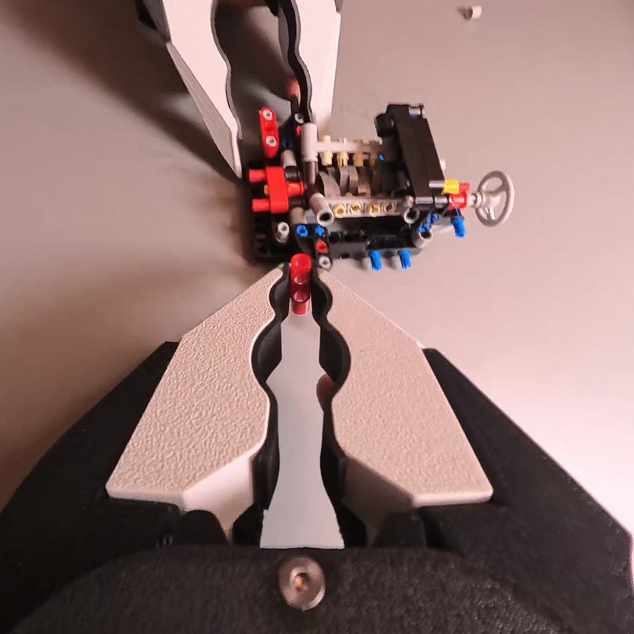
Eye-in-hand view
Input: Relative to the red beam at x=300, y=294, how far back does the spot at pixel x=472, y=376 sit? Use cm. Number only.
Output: 5.6
